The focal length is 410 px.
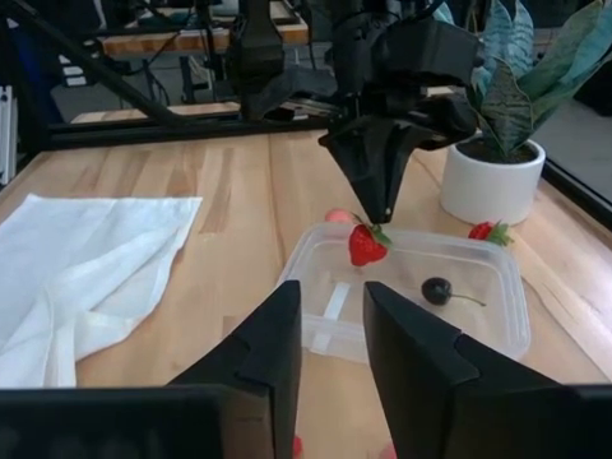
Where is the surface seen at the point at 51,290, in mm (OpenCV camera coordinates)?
(-220, 52, 355)

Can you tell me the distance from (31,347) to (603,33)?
541mm

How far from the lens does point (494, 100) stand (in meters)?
0.398

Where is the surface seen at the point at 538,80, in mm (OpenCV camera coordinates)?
(214, -137, 381)

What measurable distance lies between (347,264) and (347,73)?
181mm

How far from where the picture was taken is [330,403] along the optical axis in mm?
286

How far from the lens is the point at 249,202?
0.519 metres

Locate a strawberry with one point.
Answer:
(367, 242)

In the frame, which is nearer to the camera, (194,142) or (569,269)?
(569,269)

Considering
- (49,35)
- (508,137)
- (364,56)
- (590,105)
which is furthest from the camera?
(590,105)

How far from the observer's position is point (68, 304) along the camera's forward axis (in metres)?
0.350

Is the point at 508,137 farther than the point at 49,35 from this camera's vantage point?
No

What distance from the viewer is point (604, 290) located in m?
0.370

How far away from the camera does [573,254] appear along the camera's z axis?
0.413 metres

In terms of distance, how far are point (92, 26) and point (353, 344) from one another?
1788 millimetres

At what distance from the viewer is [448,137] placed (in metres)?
0.293

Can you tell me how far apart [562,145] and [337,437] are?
3205 mm

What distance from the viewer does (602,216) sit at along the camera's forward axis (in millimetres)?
453
